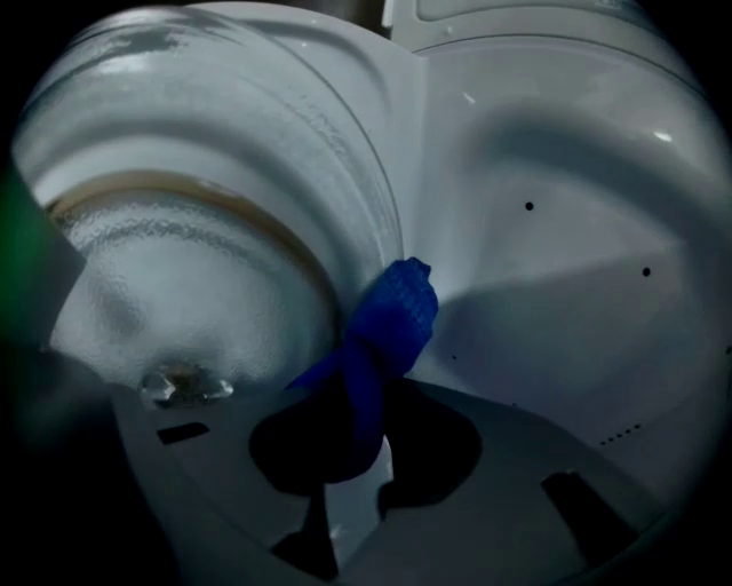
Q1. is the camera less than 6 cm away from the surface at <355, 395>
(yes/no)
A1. no

